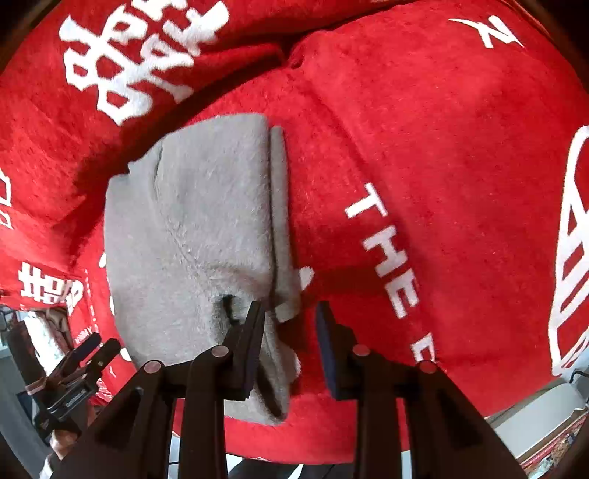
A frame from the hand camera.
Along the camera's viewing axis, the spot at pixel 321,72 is 167mm out.
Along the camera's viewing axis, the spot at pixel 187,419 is 46mm out.
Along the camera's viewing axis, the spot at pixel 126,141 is 223mm out.
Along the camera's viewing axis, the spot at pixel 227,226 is 159mm out.
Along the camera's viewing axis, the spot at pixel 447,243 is 133mm out.
